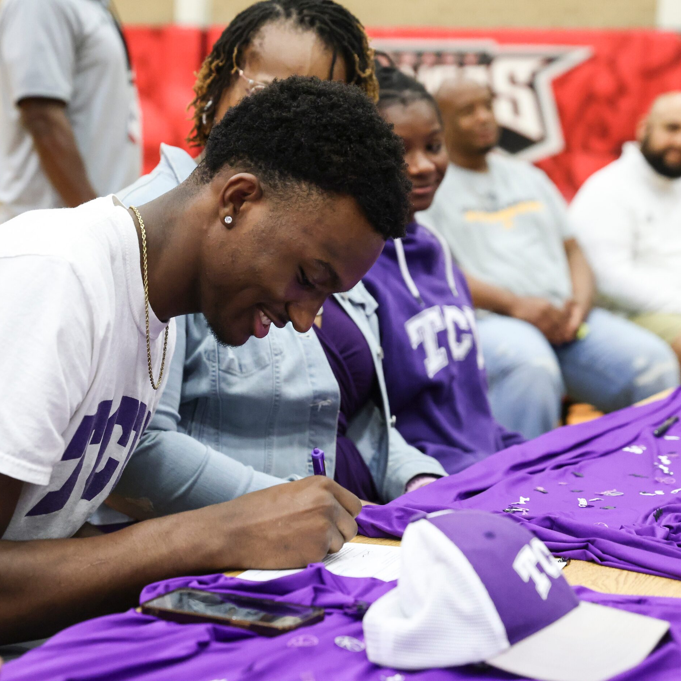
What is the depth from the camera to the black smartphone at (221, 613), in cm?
97.1
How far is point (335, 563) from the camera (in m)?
1.164
